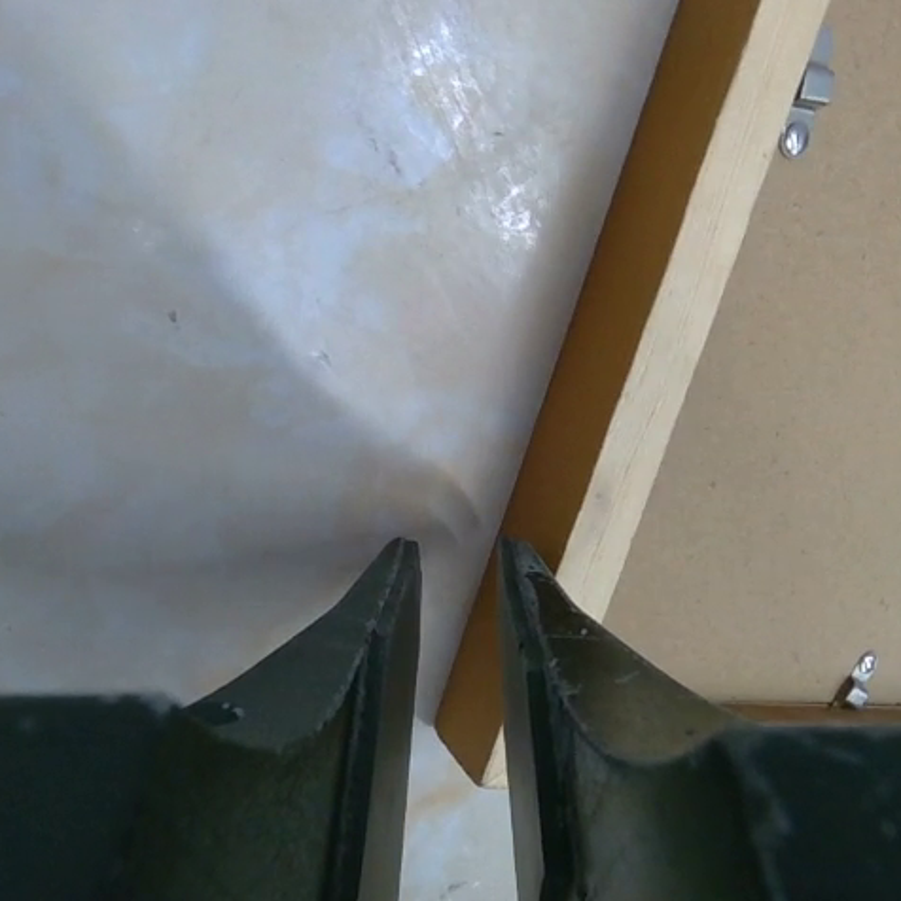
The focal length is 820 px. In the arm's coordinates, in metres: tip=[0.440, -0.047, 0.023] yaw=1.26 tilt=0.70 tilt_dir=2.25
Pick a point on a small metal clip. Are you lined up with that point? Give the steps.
Small metal clip: pixel (852, 695)
Where the gripper would land if lowered vertically: (439, 545)
Gap right in the image ≈ 0.129 m
Gap up in the image ≈ -0.070 m
Image right, in the arm's axes = (cos(yaw), sin(yaw)) = (cos(1.26), sin(1.26)) = (0.306, 0.952)
Image up, in the arm's axes = (-sin(yaw), cos(yaw)) = (-0.952, 0.306)
Move = gap right × image right + gap up × image up = 0.129 × (0.306, 0.952) + (-0.070) × (-0.952, 0.306) = (0.106, 0.101) m
New position = tip + move = (0.440, -0.047) + (0.106, 0.101) = (0.546, 0.054) m
Length of the move = √(0.106² + 0.101²) = 0.146 m
Lined up (within 0.02 m)? 0.146 ≥ 0.02, so no
